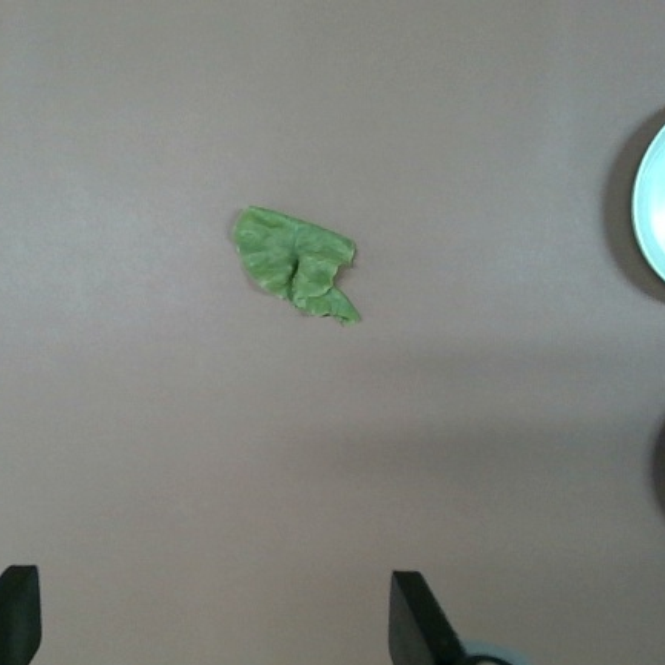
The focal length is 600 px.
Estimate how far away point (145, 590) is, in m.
0.633
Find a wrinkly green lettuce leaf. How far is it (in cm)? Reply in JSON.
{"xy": [291, 257], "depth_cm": 57.7}
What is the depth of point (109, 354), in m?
0.603
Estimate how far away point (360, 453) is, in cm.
60.7
